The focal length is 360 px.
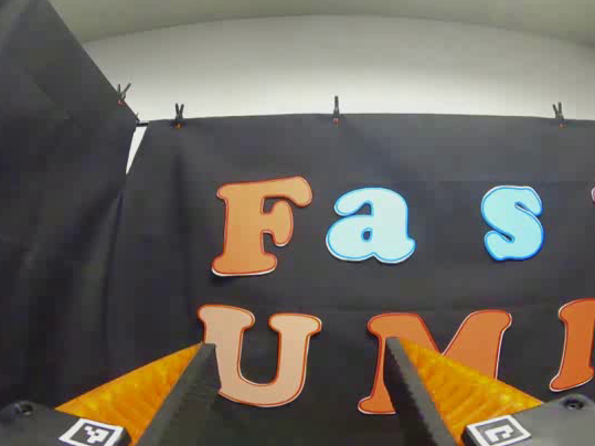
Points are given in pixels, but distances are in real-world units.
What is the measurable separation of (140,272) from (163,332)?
169 mm

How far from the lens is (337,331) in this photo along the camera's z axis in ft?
2.201

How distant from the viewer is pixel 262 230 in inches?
29.77

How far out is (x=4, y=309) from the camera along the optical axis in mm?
469

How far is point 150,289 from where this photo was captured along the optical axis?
2.460 ft

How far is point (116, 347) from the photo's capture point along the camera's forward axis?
0.725m

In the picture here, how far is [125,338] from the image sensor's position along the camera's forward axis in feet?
2.402

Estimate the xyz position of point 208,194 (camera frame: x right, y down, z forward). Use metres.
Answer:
(-0.203, -0.070, 0.780)

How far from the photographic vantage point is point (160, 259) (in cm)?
75.6

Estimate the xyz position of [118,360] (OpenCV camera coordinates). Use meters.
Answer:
(-0.425, 0.392, 0.719)

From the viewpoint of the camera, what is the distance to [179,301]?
2.467 ft

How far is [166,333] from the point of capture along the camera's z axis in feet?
2.436

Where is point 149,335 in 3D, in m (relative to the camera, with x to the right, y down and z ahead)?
(-0.340, 0.306, 0.738)
